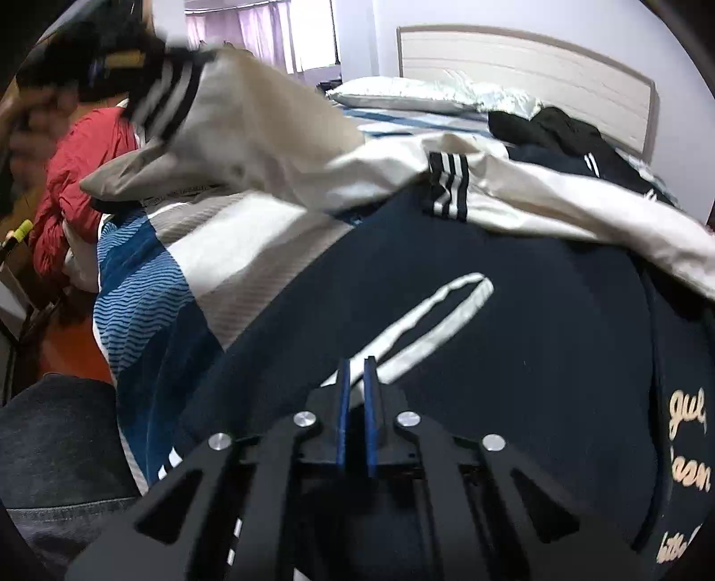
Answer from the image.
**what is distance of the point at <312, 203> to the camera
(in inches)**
The point at <312, 203> is at a depth of 10.5 inches.

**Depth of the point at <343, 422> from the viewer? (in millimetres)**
Seen from the camera, the point at <343, 422> lies at a depth of 77 millimetres.

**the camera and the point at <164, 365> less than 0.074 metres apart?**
no

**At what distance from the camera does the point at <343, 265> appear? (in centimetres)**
Along the camera's viewing axis, the point at <343, 265> is 19.3 centimetres out.

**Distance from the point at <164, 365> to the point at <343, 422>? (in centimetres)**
Straight-line distance, the point at <343, 422> to the point at <164, 365>: 15.9 centimetres.

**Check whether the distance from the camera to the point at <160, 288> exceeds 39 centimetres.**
no

